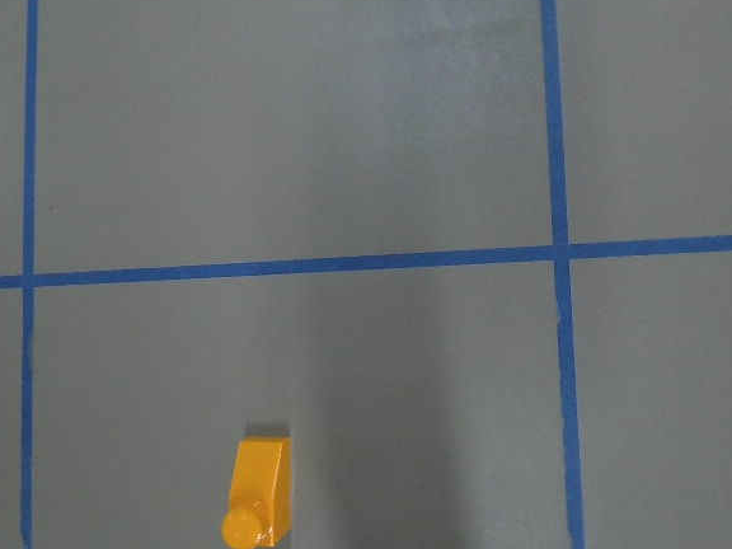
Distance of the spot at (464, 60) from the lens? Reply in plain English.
Relative to the camera, the spot at (464, 60) sits at a depth of 41 centimetres.
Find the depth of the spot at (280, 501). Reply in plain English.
Looking through the camera, the spot at (280, 501) is about 39 centimetres away.
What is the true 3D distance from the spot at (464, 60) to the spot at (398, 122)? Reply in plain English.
distance from the spot at (464, 60) to the spot at (398, 122) is roughly 6 centimetres
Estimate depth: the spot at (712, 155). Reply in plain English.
The spot at (712, 155) sits 38 centimetres from the camera.
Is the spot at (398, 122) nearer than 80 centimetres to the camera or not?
Yep.
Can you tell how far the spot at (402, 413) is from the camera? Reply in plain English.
The depth of the spot at (402, 413) is 40 centimetres.
